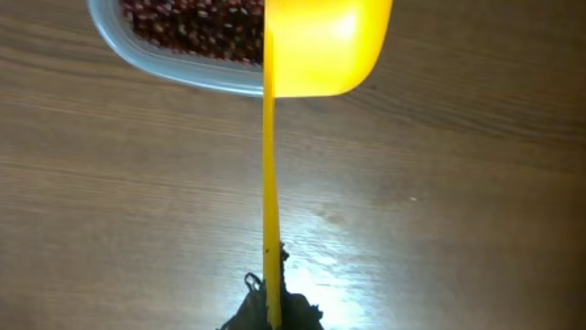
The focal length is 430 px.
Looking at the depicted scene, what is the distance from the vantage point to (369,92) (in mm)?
335

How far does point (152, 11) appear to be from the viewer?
24.3 centimetres

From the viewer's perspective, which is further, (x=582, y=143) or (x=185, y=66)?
(x=582, y=143)

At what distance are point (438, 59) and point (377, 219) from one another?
0.464ft

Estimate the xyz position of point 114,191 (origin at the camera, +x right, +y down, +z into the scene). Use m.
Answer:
(-0.134, 0.020, 0.314)

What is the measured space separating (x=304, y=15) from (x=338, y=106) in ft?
0.69

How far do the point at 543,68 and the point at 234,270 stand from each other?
0.31 m

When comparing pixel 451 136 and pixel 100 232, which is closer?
pixel 100 232

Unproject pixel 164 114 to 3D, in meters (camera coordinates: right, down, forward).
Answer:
(-0.094, -0.037, 0.306)

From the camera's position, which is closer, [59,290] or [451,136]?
[59,290]

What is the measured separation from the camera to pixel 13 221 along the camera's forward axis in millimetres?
305

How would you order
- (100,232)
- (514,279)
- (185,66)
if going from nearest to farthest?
(185,66), (100,232), (514,279)

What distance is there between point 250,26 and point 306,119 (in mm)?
90

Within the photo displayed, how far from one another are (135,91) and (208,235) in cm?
12.5

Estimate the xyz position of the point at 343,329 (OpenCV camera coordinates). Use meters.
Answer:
(0.046, 0.152, 0.398)

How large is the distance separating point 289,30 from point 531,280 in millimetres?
418

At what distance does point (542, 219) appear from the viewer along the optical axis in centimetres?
41.1

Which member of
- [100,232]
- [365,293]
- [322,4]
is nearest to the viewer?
[322,4]

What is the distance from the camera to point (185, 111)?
1.012ft

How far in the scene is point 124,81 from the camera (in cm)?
29.3

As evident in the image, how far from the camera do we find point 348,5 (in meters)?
0.12

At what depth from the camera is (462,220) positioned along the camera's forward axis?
0.39 meters

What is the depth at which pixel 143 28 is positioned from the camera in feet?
0.79
